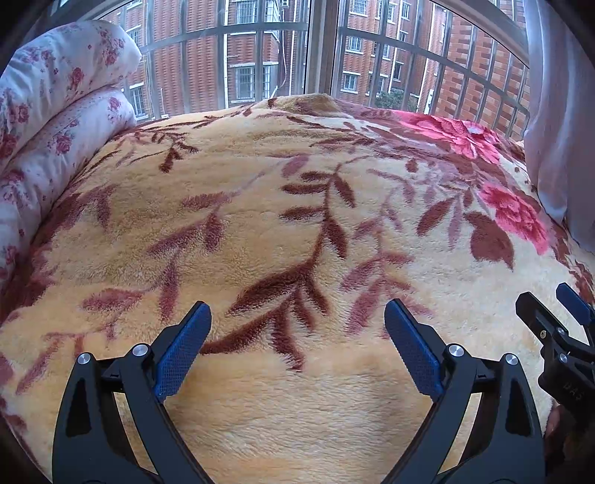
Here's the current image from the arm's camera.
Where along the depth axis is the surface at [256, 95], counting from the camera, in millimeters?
Depth: 529 mm.

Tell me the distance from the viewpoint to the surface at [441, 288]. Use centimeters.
Its depth is about 16.0 cm.

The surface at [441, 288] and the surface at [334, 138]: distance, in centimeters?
26.5 cm or so.

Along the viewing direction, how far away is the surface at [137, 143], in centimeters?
29.2 cm from the camera.

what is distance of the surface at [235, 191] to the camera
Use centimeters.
20.7 cm, roughly.

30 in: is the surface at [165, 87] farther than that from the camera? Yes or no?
no

